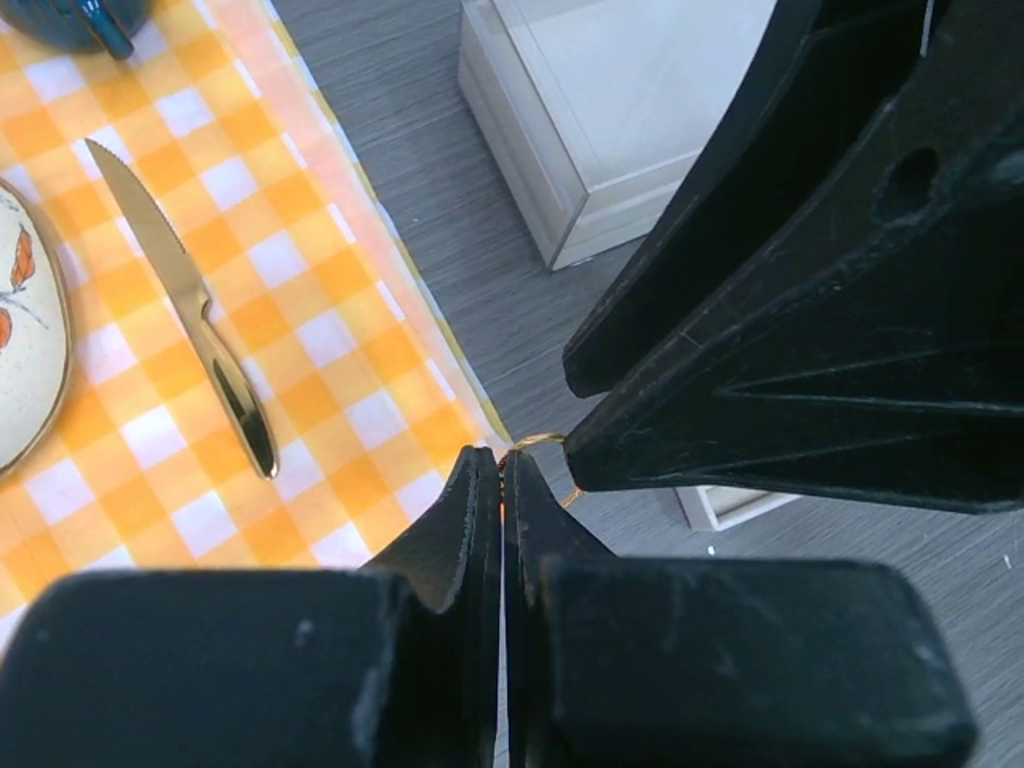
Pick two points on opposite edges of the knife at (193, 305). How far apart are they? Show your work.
Physical span ~ 19.8 cm
Opposite edges: (116, 156), (278, 468)
Span in the image = sqrt((278 - 116)**2 + (468 - 156)**2) = 352 px
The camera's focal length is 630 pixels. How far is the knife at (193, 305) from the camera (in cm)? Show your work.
Depth = focal length * physical span / span in the image = 630 * 19.8 / 352 = 35.4 cm
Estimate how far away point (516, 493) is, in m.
0.111
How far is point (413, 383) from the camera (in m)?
0.343
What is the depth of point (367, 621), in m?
0.032
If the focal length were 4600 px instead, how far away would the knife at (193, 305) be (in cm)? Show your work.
Depth = focal length * physical span / span in the image = 4600 * 19.8 / 352 = 258.8 cm
